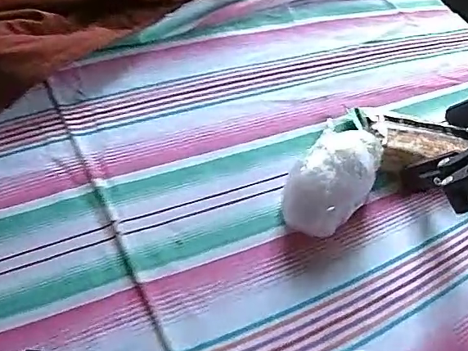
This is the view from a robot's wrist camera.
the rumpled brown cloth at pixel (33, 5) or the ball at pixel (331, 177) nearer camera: ball
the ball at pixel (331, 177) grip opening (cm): 3.9
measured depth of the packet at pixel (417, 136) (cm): 30.1
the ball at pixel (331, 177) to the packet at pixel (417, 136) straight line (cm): 9.8
